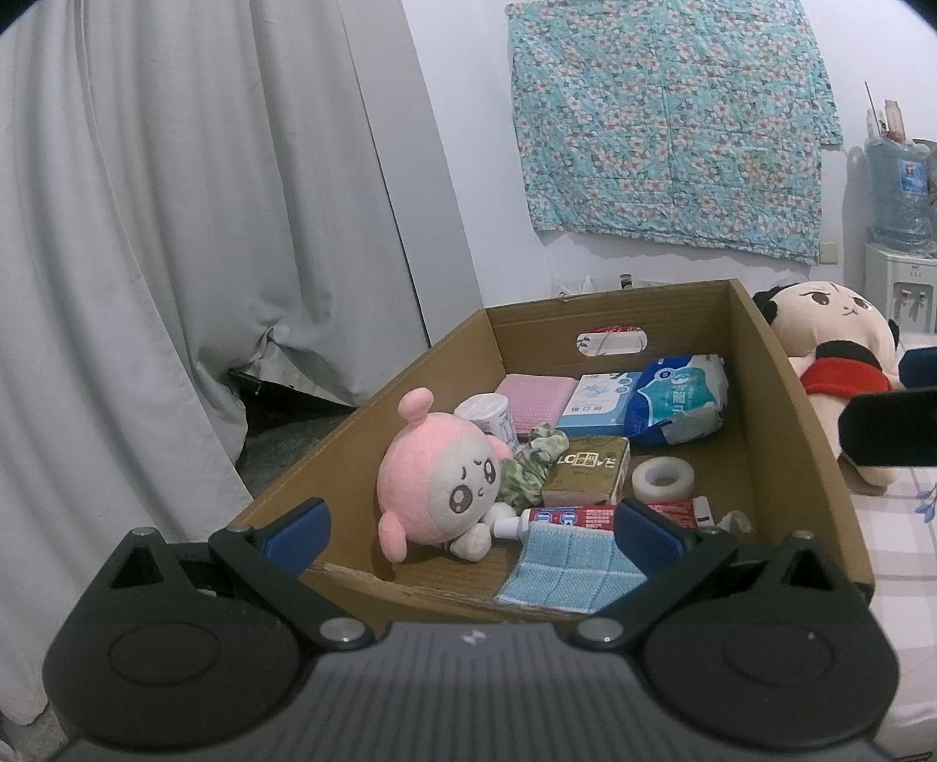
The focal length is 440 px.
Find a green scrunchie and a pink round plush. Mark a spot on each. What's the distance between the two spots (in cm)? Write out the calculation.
Green scrunchie: at (530, 463), depth ≈ 37.3 cm
Pink round plush: at (440, 475), depth ≈ 31.8 cm
Offset in the image plane ≈ 7.4 cm
Depth offset = 37.3 − 31.8 = 5.5 cm
Straight-line distance = √(offset in the image plane² + depth offset²) = √(7.4² + 5.5²) = 9.2 cm
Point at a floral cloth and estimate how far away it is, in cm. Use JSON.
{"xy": [674, 118], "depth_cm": 122.4}
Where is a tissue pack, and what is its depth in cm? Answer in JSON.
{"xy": [680, 399], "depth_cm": 38.4}
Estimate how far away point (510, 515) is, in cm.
35.1
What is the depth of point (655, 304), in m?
0.468
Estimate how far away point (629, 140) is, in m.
1.352
